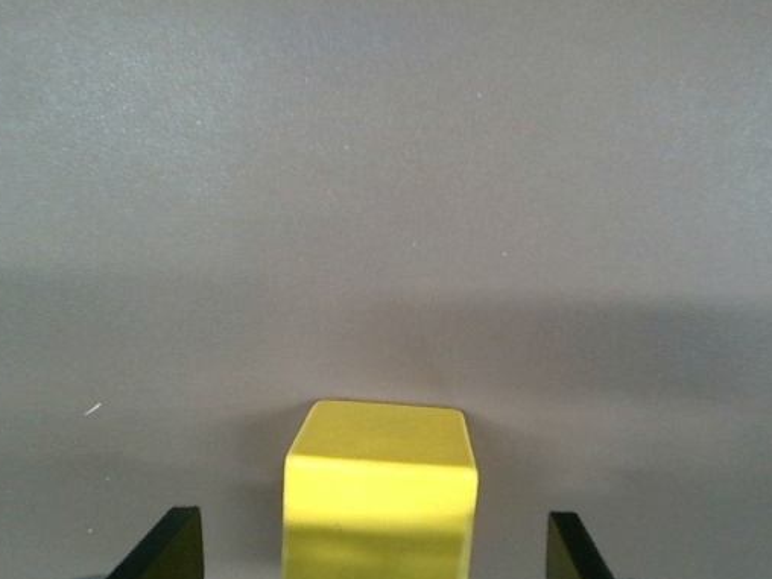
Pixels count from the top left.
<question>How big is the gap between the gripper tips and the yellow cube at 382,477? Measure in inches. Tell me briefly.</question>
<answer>The distance separating the yellow cube at 382,477 from the fingertips is 0.8 in.</answer>
